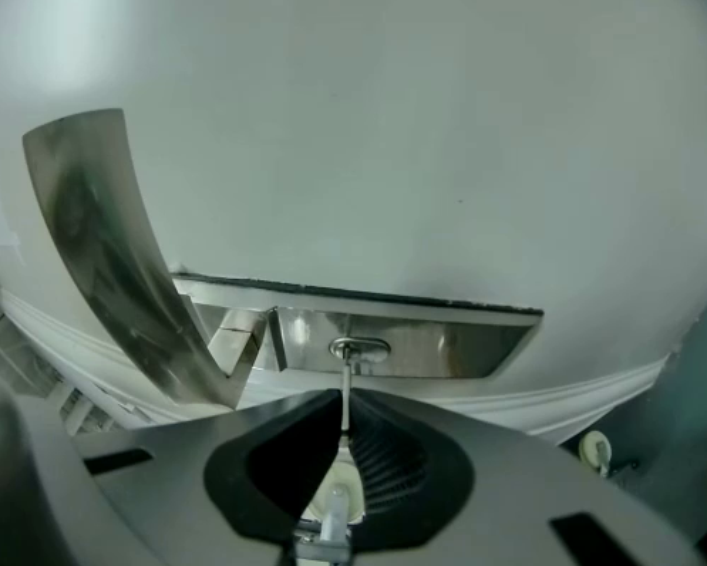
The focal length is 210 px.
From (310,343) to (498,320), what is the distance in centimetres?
12.1

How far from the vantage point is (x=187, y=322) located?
0.070m

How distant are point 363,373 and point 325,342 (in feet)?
0.129

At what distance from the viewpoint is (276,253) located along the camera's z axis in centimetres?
10.6

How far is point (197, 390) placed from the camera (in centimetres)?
8.5

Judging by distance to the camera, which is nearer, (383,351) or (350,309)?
(350,309)

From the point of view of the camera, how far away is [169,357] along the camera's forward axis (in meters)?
0.068

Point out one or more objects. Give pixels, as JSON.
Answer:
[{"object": "key", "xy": [346, 404]}]

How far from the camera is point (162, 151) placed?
72 mm

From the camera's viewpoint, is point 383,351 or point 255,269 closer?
point 255,269

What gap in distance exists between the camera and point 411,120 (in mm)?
71

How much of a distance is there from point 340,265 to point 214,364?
7.6cm

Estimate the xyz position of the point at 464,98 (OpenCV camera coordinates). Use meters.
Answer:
(0.044, -0.072, 0.064)

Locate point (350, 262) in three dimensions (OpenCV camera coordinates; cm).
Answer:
(-0.1, -1.0, 10.8)

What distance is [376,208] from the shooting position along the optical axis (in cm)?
9.2

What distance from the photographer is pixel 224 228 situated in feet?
0.318

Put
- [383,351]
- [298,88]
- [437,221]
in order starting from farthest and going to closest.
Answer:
[383,351] → [437,221] → [298,88]

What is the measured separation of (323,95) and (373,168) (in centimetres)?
3.5
